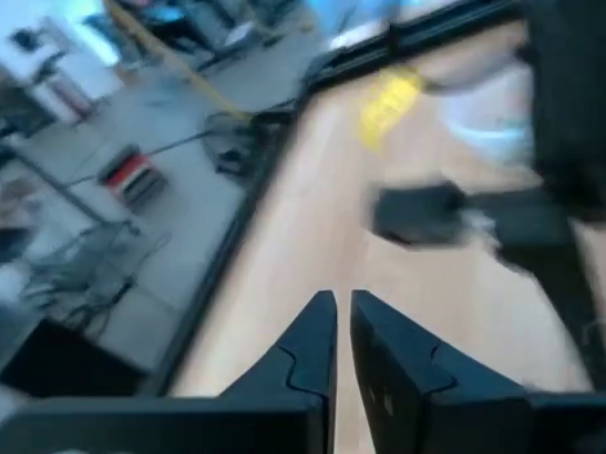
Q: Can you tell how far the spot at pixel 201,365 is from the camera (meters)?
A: about 0.373 meters
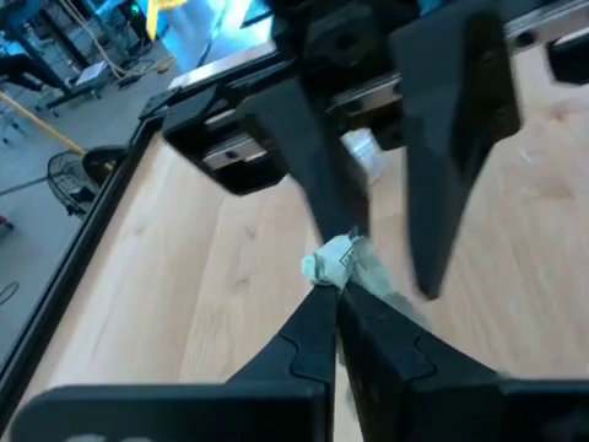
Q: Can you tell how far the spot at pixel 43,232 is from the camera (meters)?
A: about 2.487 meters
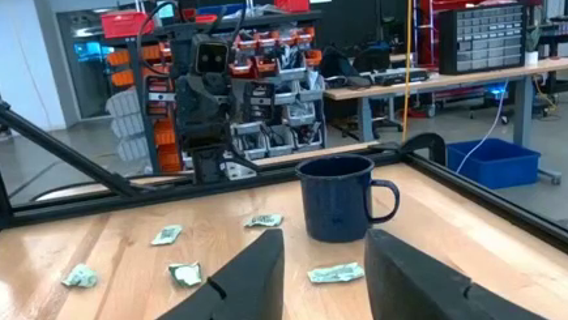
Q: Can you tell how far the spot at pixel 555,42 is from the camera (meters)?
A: about 4.318 meters
